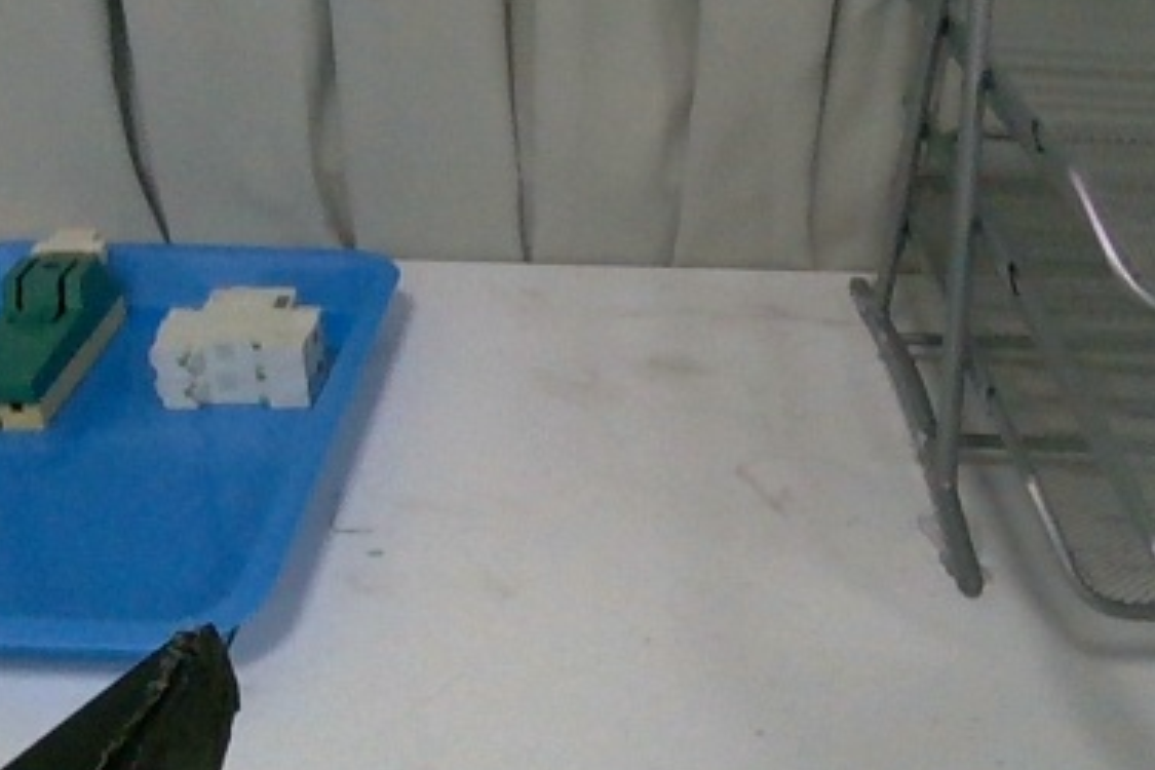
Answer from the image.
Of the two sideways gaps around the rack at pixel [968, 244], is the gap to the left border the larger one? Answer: Yes.
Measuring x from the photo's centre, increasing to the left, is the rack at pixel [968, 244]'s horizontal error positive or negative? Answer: Negative.
